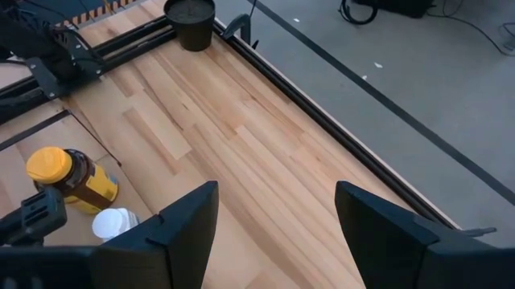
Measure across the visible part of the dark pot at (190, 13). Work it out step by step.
Real size ≈ 9.4 cm
Edges: (172, 25), (212, 25)
Size in the image = 212 - 172 = 40 px
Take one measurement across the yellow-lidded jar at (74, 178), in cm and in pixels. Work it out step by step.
Real size ≈ 13.6 cm
Edges: (32, 154), (113, 200)
Size in the image = √((113 - 32)² + (200 - 154)²) = 93 px
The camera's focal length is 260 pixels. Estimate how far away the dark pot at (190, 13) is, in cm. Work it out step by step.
Distance from the camera = focal length · real size / size in the image = 260 · 9.4 / 40 = 61.1 cm
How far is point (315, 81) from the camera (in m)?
1.807
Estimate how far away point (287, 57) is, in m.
1.905
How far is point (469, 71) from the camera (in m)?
1.910
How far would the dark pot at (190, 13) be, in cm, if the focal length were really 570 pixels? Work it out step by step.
Distance from the camera = focal length · real size / size in the image = 570 · 9.4 / 40 = 133.9 cm
